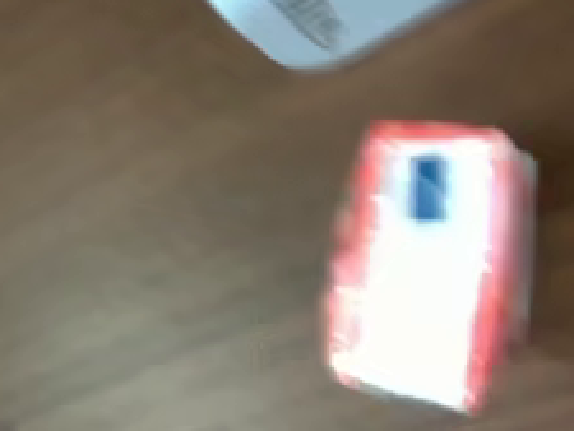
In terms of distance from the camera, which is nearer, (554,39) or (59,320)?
(554,39)

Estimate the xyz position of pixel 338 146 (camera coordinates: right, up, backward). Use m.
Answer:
(0.013, 0.020, -0.248)

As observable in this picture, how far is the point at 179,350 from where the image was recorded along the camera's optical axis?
261 millimetres

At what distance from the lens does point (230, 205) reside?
259mm

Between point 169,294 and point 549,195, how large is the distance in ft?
0.365

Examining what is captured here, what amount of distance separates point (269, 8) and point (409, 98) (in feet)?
0.172

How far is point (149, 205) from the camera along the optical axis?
27.0 cm

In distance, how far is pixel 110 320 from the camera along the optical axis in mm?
272

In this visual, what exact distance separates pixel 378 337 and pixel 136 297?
12.2cm

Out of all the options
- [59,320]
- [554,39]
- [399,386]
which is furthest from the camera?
[59,320]

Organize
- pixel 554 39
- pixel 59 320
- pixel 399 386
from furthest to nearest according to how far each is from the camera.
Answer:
1. pixel 59 320
2. pixel 554 39
3. pixel 399 386

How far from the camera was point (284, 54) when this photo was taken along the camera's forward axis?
9.08 inches

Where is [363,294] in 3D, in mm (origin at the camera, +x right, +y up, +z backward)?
(13, -15, -167)

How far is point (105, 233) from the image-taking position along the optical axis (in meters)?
0.276

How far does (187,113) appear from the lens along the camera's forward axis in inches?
10.53

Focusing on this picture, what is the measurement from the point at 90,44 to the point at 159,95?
0.036 metres

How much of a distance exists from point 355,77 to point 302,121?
20mm

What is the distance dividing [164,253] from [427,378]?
12.3 centimetres

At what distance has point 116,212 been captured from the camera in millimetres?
275

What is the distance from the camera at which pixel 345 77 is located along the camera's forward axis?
249 millimetres

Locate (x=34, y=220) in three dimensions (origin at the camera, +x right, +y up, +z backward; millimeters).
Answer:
(-90, -2, -288)

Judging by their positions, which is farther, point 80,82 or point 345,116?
point 80,82

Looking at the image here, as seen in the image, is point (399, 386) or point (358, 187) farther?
point (358, 187)
